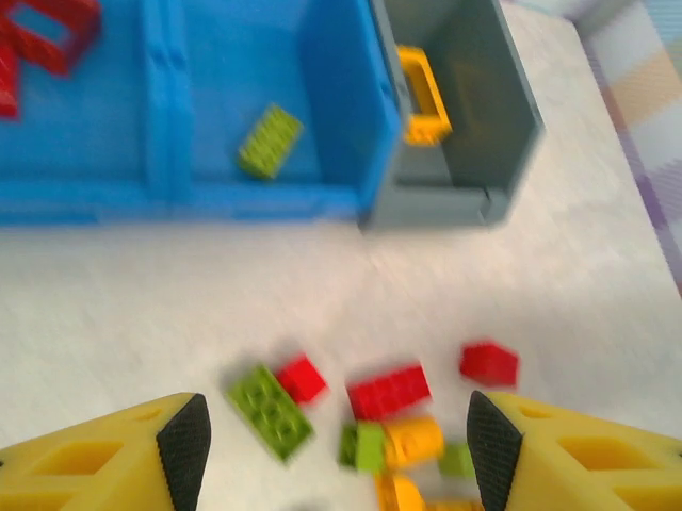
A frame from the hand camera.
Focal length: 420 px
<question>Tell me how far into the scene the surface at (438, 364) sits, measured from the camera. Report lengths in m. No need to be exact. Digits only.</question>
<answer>0.38</answer>
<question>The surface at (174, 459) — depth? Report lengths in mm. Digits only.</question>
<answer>75</answer>
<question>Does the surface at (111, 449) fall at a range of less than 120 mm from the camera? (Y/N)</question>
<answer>Y.</answer>
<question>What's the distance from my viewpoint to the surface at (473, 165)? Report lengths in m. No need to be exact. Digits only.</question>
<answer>0.42</answer>
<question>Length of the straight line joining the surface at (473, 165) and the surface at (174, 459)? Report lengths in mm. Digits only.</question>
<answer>410</answer>
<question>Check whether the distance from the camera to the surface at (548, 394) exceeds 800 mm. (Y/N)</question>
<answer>N.</answer>
